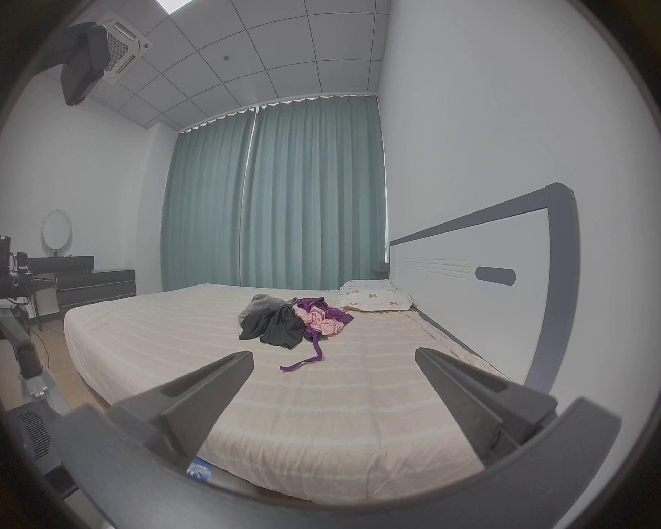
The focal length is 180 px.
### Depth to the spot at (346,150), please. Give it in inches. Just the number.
74.2

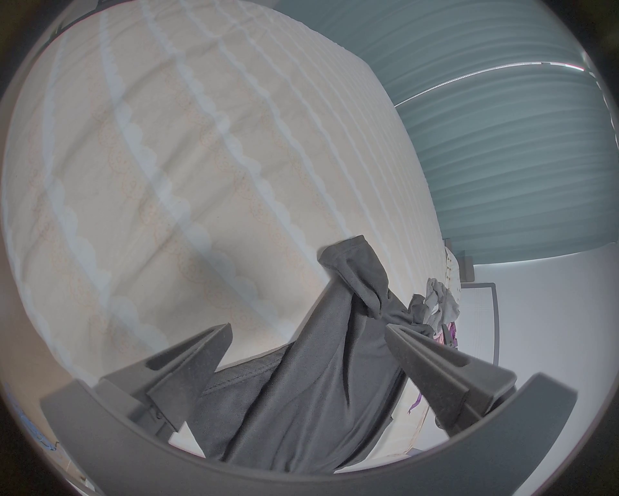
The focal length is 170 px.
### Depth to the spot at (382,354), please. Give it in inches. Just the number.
10.7

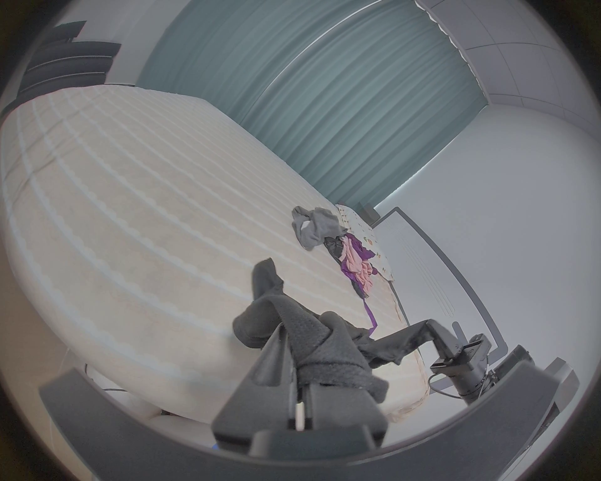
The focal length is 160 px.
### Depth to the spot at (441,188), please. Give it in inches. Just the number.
44.9

